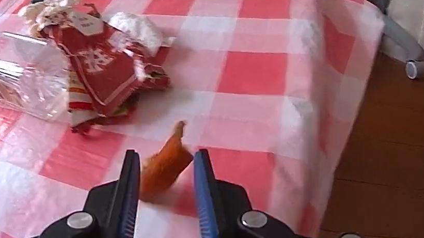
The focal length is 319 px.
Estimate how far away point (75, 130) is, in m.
0.238
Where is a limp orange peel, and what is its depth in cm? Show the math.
Position in the image: (164, 168)
Edges: (155, 153), (179, 175)
Apparent span = √((179 - 155)² + (175 - 153)²) = 33 px
Actual span ≈ 1.8 cm
Depth = focal length · actual span / apparent span = 319 · 1.8 / 33 = 17.4 cm
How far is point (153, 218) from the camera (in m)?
0.183
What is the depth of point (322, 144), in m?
0.261
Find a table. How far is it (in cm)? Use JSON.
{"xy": [270, 66], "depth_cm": 26.2}
